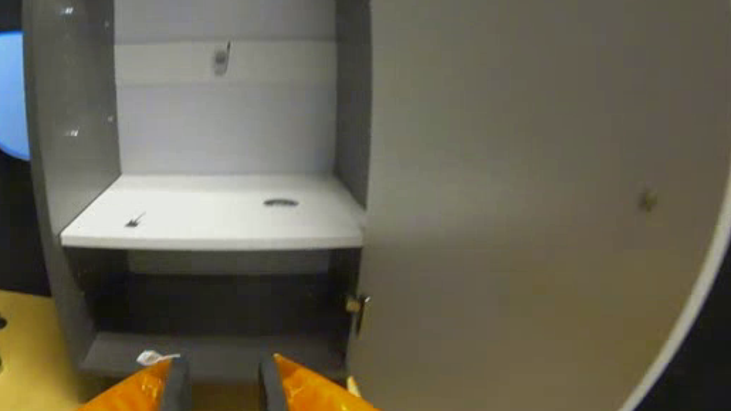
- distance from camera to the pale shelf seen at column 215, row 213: 513mm
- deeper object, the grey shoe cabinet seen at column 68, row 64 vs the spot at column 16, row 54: the spot at column 16, row 54
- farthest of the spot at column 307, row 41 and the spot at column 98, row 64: the spot at column 307, row 41
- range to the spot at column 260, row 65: 651mm
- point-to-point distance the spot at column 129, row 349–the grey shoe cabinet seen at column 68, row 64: 400mm
